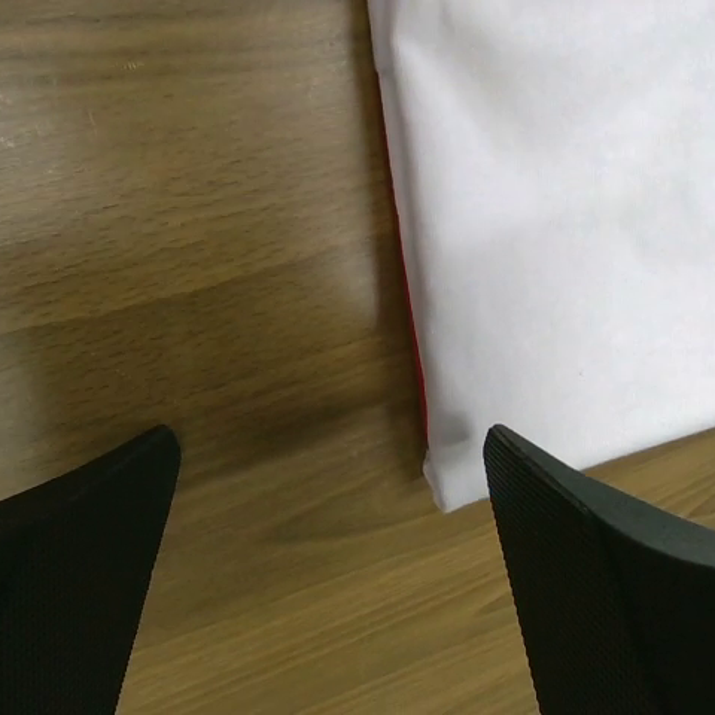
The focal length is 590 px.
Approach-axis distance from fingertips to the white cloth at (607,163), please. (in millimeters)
Something like 68 millimeters.

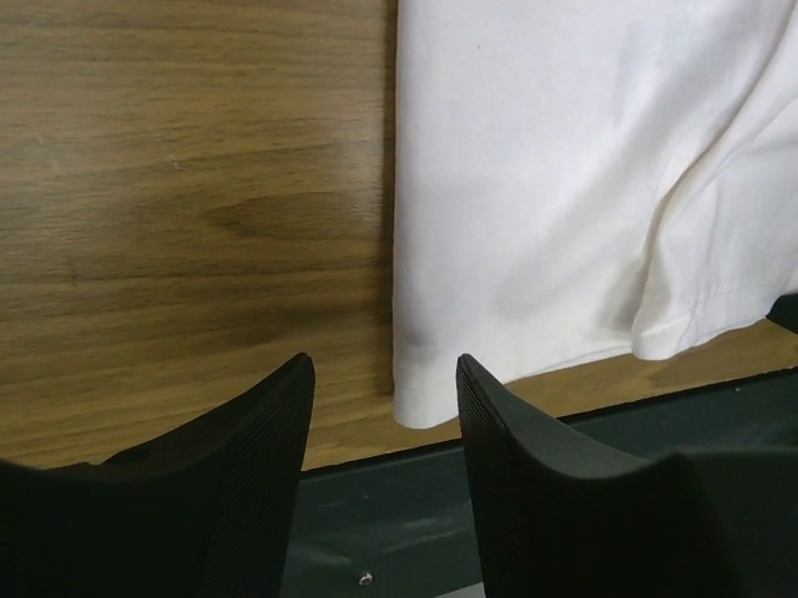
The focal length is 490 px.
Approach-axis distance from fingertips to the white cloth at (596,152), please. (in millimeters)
Something like 63 millimeters.

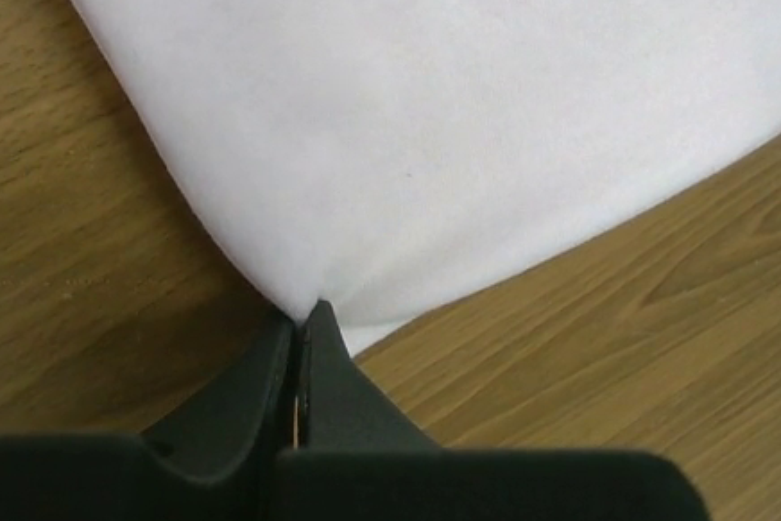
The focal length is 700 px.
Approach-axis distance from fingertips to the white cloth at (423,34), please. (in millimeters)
Something like 37 millimeters.

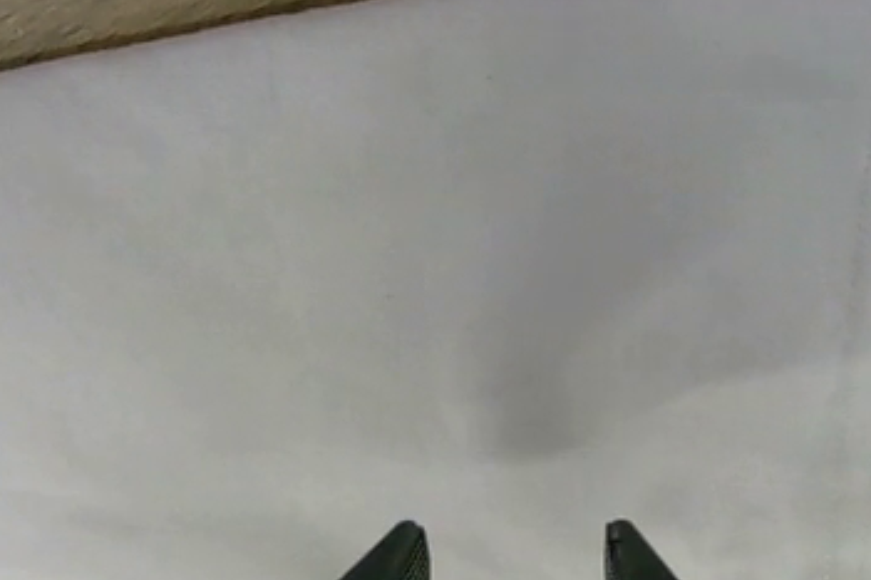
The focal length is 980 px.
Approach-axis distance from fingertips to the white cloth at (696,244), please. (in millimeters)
Something like 34 millimeters.

